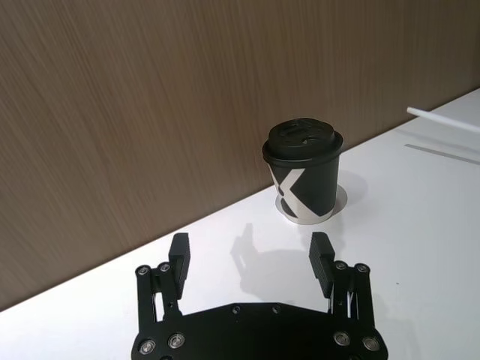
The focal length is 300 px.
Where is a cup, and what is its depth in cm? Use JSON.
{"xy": [302, 148], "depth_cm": 29.5}
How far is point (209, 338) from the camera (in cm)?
11.4
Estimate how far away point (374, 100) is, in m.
0.49
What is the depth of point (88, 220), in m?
0.34
